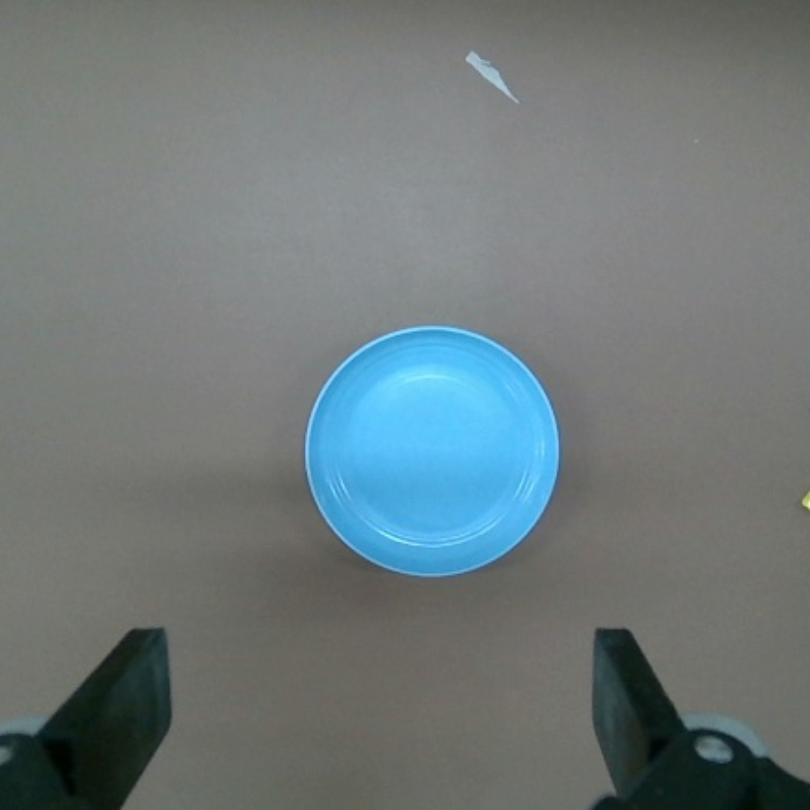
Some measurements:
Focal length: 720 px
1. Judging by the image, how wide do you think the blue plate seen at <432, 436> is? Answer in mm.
197 millimetres
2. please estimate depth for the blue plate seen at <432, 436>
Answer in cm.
58.3 centimetres
